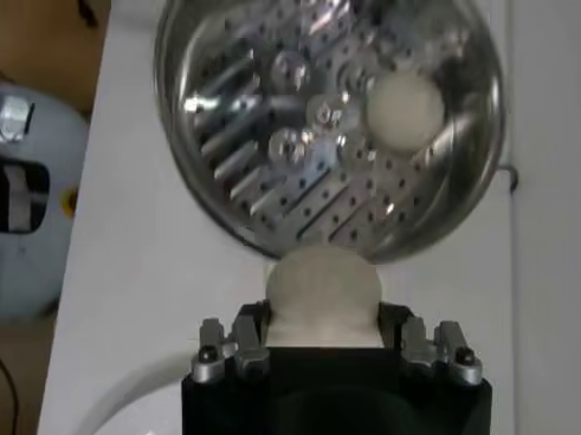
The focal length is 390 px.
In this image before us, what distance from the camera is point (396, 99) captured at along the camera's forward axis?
357 millimetres

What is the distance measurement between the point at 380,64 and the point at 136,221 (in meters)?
0.33

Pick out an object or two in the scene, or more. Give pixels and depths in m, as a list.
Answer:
- basket [278,119]: 0.365 m

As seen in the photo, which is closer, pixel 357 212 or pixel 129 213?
pixel 357 212

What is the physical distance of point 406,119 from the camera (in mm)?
355

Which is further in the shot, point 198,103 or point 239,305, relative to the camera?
point 239,305

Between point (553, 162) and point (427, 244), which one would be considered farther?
point (553, 162)

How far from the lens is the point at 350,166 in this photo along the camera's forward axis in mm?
374

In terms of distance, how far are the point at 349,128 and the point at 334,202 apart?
0.08 meters

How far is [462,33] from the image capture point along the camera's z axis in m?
0.35

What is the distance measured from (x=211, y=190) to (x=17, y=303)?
0.83 metres

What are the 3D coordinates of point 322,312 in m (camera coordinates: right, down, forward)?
(0.017, 0.050, 0.205)

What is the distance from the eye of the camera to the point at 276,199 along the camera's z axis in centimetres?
35.6

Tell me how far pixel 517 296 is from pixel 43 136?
41.27 inches

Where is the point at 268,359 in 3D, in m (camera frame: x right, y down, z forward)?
(-0.008, 0.054, 0.147)

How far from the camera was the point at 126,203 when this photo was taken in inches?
18.71

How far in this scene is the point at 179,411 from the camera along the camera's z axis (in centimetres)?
43.1

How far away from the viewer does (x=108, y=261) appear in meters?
0.46
